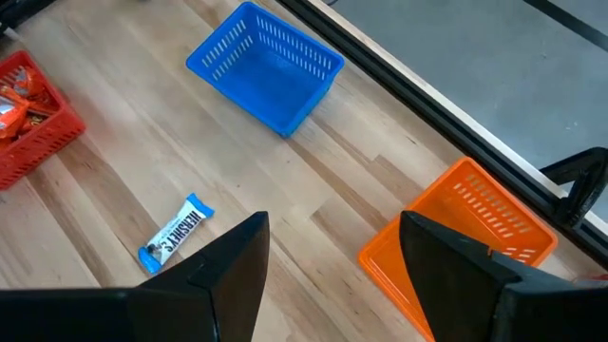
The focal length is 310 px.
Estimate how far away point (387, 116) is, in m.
0.386
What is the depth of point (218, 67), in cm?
39.4
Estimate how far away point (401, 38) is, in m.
1.436
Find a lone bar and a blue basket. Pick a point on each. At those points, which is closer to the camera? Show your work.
Lone bar: pixel (176, 233), depth ≈ 34.5 cm
Blue basket: pixel (267, 66), depth ≈ 41.2 cm
Compare the depths: 34.5 < 41.2
Answer: lone bar
